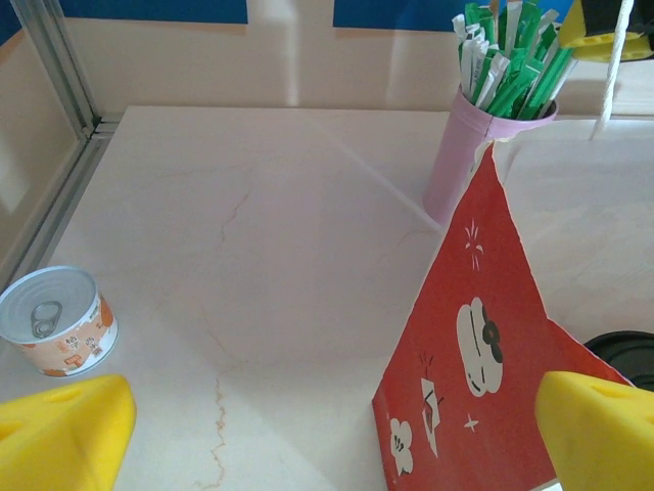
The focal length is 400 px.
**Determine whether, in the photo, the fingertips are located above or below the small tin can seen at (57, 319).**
below

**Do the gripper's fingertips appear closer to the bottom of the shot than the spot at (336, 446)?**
no

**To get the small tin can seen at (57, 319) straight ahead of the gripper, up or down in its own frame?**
down

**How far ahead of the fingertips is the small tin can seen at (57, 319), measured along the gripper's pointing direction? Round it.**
about 7 inches

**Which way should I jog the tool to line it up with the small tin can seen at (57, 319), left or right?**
left

